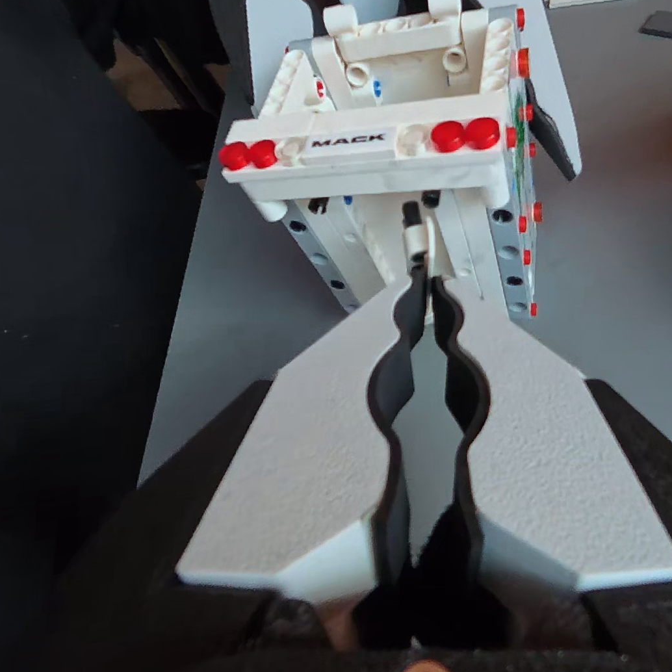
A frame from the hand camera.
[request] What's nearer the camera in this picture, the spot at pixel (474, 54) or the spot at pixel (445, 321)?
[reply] The spot at pixel (445, 321).
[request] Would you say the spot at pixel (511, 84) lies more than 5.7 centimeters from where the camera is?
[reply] Yes.
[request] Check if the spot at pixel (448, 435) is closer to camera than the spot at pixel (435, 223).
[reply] No.
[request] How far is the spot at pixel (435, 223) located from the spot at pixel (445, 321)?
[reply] About 4.1 centimeters.
